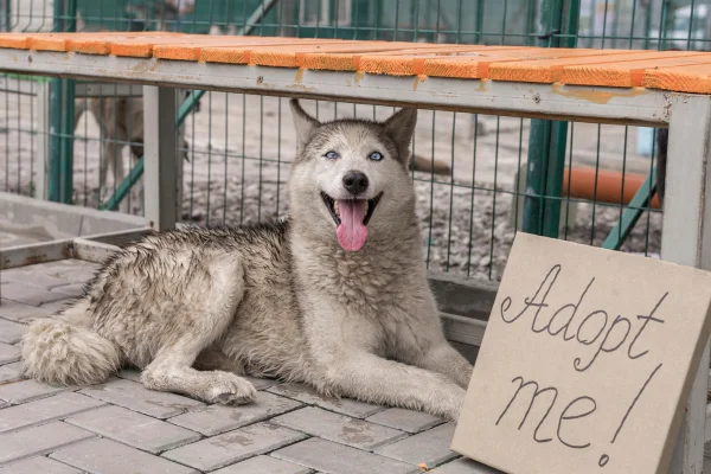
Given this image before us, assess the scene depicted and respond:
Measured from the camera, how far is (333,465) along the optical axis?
3195mm

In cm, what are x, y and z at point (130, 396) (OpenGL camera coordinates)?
(-84, -60, -383)

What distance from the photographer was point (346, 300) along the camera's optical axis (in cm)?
402

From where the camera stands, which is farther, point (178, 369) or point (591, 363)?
point (178, 369)

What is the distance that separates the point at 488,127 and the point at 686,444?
12033 millimetres

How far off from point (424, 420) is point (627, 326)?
1.02 meters

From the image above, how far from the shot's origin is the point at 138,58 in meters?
4.16

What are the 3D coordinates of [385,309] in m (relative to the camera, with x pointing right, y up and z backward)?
(0.12, -0.29, -4.05)

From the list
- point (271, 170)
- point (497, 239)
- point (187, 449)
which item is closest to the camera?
point (187, 449)

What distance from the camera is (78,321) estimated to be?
4.17m

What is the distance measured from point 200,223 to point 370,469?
484 centimetres

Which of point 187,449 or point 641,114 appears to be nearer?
point 641,114

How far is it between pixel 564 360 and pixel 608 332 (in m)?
0.16

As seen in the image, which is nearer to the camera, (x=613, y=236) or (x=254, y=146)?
(x=613, y=236)

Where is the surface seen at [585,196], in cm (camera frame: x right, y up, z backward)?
(152, 27, -669)

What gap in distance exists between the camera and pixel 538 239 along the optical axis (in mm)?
3186

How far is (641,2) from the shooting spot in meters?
8.62

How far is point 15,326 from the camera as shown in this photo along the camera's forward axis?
4.72m

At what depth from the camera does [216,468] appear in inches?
124

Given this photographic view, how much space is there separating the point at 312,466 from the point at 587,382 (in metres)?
0.89

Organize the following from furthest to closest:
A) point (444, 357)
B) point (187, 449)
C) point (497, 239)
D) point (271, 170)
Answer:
point (271, 170)
point (497, 239)
point (444, 357)
point (187, 449)

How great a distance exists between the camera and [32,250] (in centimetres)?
521

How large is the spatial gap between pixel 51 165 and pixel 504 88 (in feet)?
16.7
